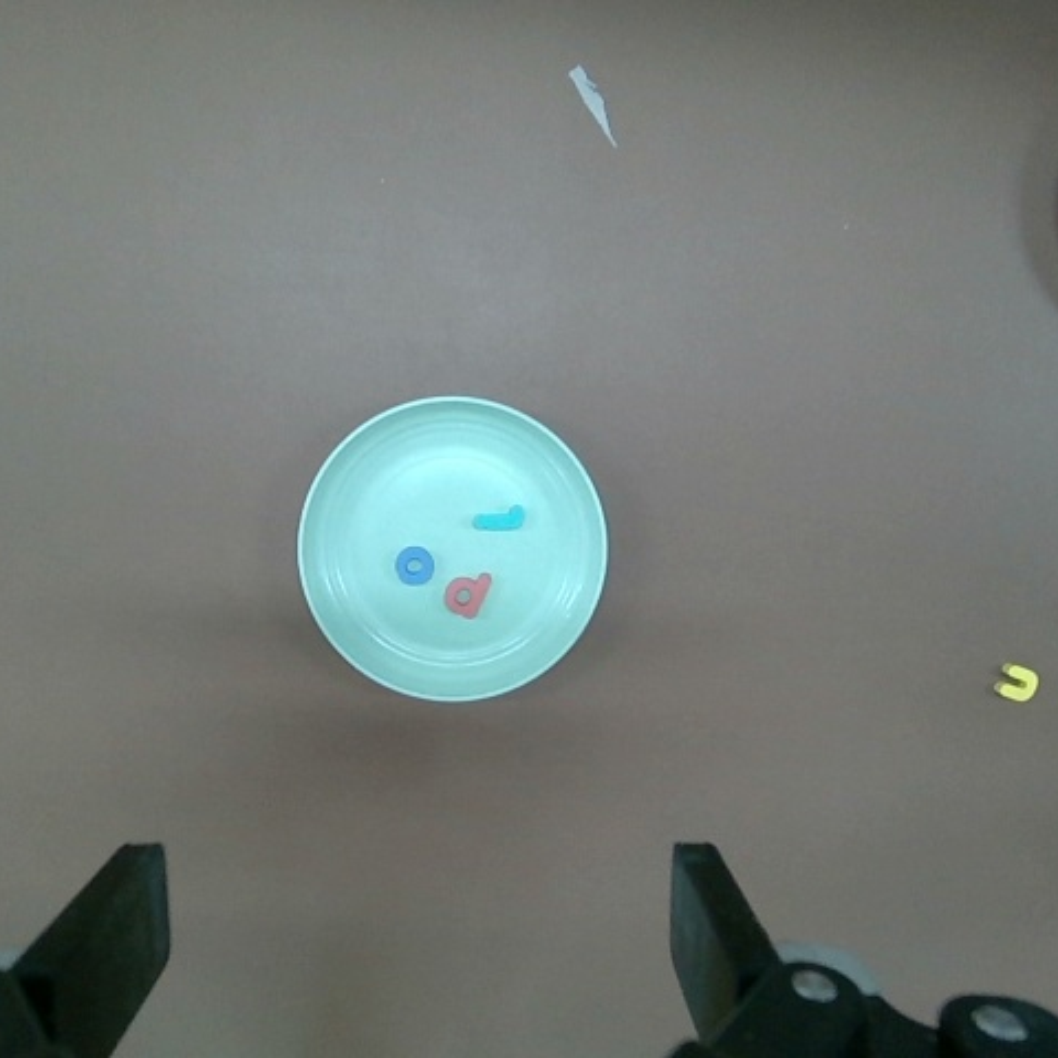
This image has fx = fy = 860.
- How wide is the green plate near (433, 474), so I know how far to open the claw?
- Approximately 19.8 centimetres.
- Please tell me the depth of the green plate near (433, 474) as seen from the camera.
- Approximately 56.3 centimetres.
